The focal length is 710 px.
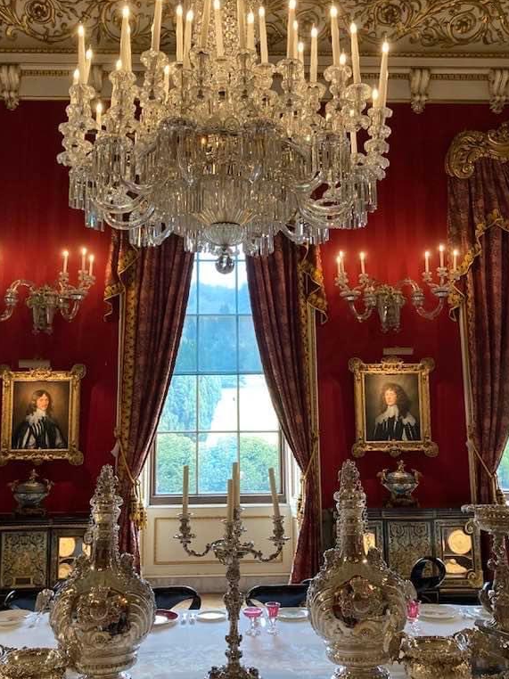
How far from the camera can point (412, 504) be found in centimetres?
644

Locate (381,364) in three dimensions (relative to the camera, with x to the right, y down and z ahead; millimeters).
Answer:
(1188, 226, 6705)

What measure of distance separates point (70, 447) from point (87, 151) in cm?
347

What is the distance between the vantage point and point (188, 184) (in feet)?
11.6

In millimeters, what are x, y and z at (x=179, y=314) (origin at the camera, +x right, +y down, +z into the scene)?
(-699, -230, 6615)

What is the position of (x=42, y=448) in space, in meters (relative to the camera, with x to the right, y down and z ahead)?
(-1.91, 0.98, 6.40)

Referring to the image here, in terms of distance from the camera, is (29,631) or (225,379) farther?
(225,379)

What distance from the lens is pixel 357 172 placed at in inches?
143

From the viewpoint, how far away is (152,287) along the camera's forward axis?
663cm

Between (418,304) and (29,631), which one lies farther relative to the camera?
(418,304)

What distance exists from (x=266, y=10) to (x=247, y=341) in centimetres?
316

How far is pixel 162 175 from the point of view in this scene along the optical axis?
358 cm

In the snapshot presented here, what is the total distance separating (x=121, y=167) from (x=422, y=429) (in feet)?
14.2

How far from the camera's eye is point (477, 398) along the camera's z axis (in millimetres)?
6731

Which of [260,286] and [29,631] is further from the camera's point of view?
[260,286]

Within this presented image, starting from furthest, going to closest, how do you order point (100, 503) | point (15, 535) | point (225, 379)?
point (225, 379) → point (15, 535) → point (100, 503)

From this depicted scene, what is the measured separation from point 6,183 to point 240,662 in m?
5.48

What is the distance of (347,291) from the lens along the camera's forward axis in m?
6.42

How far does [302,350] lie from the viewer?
668 centimetres

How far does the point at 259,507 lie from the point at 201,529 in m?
0.59

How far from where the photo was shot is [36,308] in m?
6.37

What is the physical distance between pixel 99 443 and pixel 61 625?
4.37 metres

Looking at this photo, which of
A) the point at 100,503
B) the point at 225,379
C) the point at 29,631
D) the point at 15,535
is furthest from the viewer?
the point at 225,379
